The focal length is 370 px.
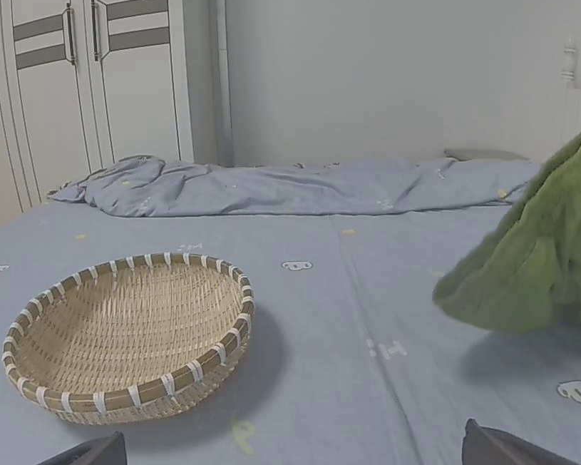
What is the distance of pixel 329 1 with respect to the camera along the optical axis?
164.9 centimetres

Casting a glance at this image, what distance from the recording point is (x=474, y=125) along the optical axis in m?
1.883

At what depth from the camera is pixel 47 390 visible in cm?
25.4

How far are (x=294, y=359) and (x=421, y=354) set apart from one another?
150 millimetres

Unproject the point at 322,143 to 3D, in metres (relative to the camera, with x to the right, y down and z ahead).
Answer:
(0.167, -0.466, 1.910)

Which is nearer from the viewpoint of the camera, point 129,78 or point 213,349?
point 213,349

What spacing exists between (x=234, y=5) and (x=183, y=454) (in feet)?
6.222

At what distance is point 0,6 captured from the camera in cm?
114.0

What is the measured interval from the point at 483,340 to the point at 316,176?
25.38 inches

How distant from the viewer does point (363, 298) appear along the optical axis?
0.527m

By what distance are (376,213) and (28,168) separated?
1.461 metres

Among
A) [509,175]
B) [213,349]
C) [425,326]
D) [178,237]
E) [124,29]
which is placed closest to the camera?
[213,349]

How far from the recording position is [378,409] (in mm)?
330

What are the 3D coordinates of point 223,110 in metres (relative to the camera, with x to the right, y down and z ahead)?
(-0.340, -0.620, 1.827)

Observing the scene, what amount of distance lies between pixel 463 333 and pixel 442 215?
49.3cm

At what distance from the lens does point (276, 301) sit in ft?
1.715

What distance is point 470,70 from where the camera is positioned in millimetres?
1770

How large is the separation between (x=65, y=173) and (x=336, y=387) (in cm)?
151.0

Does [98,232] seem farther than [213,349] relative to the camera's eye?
Yes

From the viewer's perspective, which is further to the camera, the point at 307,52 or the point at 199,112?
the point at 307,52

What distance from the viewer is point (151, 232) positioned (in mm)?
805

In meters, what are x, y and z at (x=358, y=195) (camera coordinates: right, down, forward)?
(0.171, -0.094, 0.927)

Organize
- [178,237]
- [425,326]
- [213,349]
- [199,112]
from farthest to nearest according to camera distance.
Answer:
[199,112] > [178,237] > [425,326] > [213,349]
